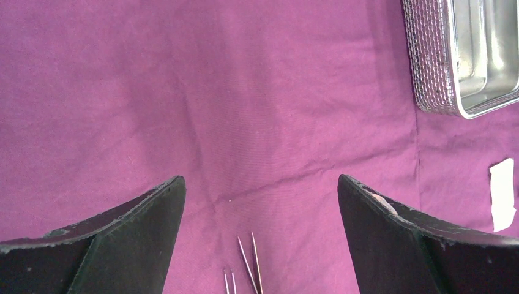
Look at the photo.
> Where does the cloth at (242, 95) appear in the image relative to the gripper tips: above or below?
Above.
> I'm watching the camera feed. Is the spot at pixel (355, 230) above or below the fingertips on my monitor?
Below.
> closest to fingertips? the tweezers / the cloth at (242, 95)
The cloth.
